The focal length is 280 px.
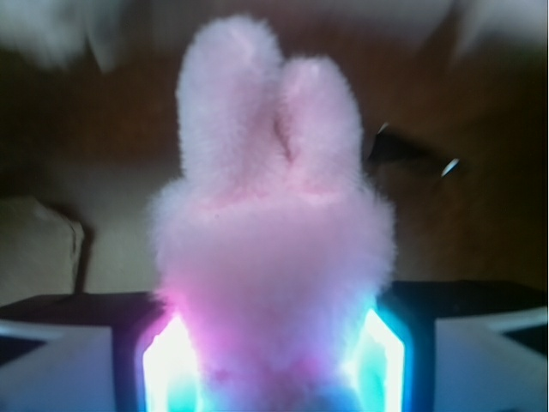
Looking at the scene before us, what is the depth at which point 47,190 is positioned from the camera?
12.5cm

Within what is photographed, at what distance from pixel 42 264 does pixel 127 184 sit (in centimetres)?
5.2

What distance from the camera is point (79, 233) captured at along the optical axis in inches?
4.98

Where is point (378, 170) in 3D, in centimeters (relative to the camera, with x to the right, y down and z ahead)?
(5.6, -1.9, 13.4)

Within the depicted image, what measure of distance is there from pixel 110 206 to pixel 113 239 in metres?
0.016

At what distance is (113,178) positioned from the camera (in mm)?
130

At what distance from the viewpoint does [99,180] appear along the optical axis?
13.0 cm

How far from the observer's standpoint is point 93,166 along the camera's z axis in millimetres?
129

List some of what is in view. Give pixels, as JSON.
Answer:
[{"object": "pink bunny", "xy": [269, 249]}]

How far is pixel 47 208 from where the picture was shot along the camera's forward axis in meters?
0.125

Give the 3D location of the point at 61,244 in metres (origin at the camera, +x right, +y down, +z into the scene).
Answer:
(-0.090, 0.016, 0.123)

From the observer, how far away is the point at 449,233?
131 mm

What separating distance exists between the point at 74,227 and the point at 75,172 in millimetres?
26

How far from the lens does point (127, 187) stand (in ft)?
0.430

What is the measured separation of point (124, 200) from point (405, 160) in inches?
5.28
